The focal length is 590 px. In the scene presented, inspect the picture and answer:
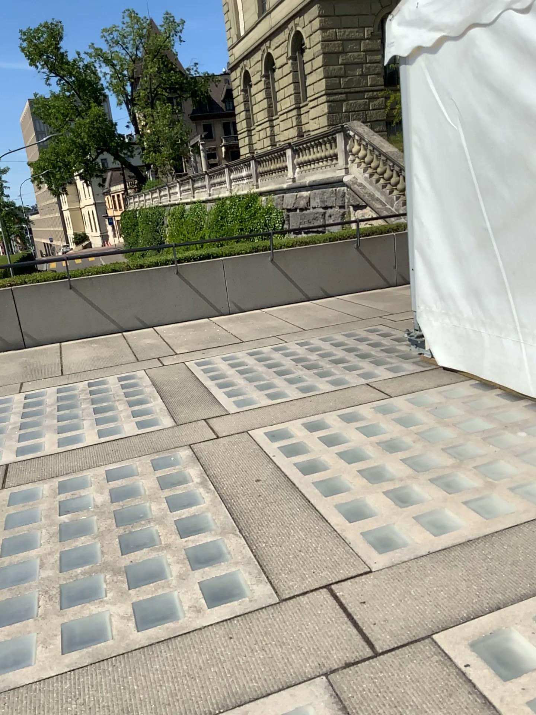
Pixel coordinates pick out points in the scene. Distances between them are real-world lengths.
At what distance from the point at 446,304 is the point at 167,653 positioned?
3.45 m

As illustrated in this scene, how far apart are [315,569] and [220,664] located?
1.83ft

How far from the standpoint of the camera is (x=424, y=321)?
4930 mm

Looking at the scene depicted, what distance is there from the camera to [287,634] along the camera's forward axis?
2.06 meters

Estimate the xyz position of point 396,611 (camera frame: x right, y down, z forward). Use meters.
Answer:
(0.46, 0.93, 2.11)

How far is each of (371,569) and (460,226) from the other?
2782mm

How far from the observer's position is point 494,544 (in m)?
2.44

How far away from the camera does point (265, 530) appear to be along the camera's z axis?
2682 mm

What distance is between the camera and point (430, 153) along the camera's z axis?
15.1ft

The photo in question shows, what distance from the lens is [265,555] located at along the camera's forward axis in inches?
98.0

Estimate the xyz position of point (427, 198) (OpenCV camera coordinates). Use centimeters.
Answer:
(128, -121, 472)

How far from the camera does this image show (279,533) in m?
2.66

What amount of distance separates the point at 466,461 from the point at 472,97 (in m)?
2.35

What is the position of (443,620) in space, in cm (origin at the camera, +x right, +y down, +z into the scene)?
(61, 94, 205)

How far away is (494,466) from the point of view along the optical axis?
3139 millimetres

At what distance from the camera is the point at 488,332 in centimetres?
420
